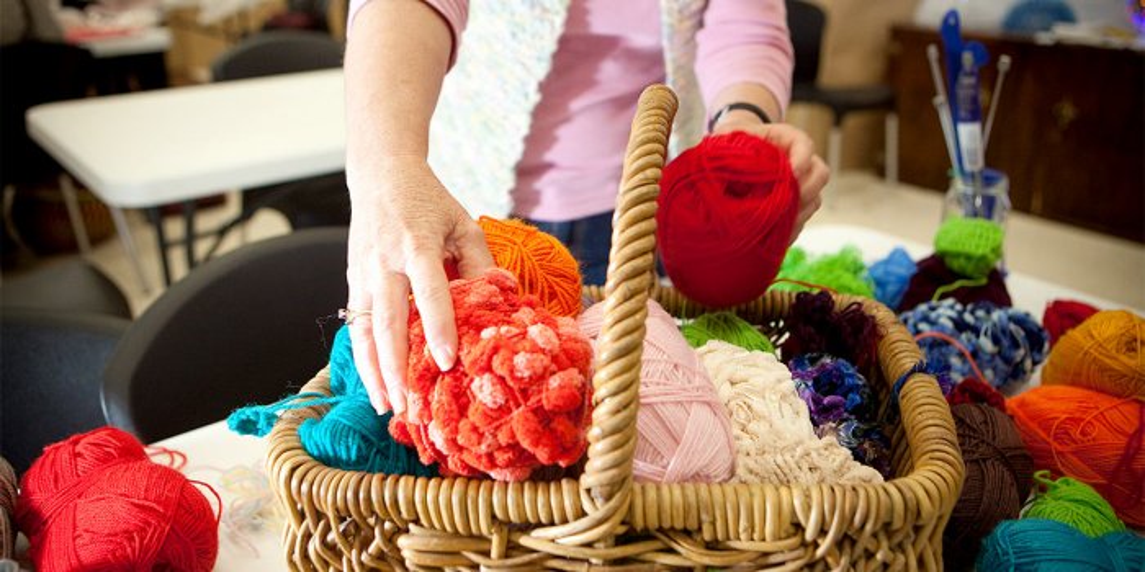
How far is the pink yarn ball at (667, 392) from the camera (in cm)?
51.6
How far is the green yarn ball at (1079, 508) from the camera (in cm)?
62.8
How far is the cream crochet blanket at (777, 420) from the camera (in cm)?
56.0
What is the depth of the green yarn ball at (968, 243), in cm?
93.3
